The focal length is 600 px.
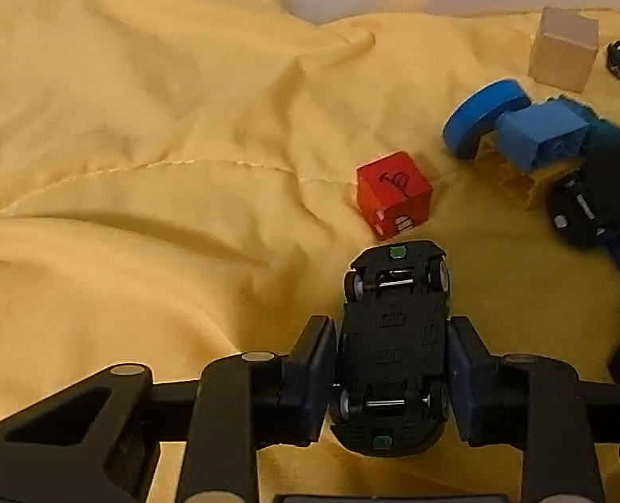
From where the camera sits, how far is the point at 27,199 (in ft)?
0.704

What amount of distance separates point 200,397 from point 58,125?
0.623 ft

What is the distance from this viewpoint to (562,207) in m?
0.211

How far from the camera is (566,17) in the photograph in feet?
0.856

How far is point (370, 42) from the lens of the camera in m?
0.275

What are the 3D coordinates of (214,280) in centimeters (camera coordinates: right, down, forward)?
(-2.9, 0.9, 18.2)

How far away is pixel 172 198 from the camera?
217mm

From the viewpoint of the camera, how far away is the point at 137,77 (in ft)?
0.838

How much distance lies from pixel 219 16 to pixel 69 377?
7.48 inches

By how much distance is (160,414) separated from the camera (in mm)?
96

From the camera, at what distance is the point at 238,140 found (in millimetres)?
231

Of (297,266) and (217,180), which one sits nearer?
(297,266)

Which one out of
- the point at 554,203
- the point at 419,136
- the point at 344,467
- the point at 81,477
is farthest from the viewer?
the point at 419,136

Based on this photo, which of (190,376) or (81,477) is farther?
(190,376)

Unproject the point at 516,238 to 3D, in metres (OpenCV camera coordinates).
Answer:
(0.076, -0.004, 0.211)

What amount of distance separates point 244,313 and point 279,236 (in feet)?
0.134

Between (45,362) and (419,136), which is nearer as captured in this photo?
(45,362)

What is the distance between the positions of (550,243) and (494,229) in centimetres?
2.2

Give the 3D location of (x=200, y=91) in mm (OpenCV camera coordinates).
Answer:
(-49, -69, 253)

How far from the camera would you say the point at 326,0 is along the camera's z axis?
0.275m

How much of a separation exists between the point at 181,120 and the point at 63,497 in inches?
7.64

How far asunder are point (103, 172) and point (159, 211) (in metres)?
0.033

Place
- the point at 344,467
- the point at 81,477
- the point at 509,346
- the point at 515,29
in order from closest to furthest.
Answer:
the point at 81,477
the point at 344,467
the point at 509,346
the point at 515,29
